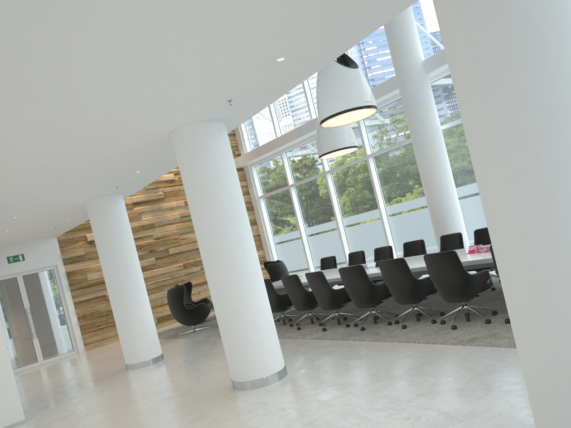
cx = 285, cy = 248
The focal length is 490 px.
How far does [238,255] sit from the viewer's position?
5.63 meters

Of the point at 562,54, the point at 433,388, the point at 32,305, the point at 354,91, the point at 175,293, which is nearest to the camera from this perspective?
the point at 562,54

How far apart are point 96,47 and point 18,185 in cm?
393

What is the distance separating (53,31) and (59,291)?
1119cm

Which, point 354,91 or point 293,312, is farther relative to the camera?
point 293,312

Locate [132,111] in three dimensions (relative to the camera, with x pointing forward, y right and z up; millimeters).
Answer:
(4715, -1454, 1308)

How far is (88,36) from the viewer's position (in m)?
3.13

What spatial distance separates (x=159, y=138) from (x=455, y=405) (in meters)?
4.32

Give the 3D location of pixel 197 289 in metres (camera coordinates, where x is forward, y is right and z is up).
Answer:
(14.96, -2.66, -1.25)

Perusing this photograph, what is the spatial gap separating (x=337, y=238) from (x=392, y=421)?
10.6m

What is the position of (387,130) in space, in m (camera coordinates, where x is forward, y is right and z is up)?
(12.26, 2.54, 2.93)

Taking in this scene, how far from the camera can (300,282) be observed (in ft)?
27.3

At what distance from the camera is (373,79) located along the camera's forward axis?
40.3ft

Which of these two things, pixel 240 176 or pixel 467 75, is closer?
pixel 467 75

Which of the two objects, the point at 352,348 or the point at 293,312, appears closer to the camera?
the point at 352,348

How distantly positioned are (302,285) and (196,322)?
161 inches

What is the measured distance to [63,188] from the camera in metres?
7.34

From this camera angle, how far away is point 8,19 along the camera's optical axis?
2734mm

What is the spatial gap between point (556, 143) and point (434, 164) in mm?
8360

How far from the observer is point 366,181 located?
13100mm

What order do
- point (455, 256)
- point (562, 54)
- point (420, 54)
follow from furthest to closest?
point (420, 54)
point (455, 256)
point (562, 54)

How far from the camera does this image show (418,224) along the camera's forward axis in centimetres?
1211

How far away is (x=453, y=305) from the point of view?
7.37m
